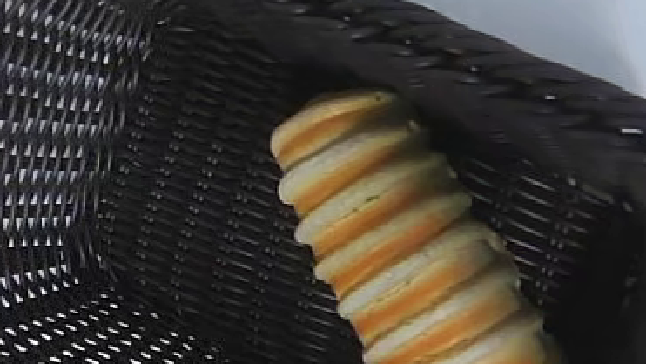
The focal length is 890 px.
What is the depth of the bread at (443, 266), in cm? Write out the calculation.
Real span ≈ 6.0 cm
Opposite edges: (347, 320), (498, 237)
Span in pixels = sqrt((498 - 347)^2 + (320 - 237)^2) = 172 px
Depth = focal length * real span / span in pixels = 890 * 6.0 / 172 = 31.0 cm
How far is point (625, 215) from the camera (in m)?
0.333
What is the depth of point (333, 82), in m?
0.363
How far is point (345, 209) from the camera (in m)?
0.308
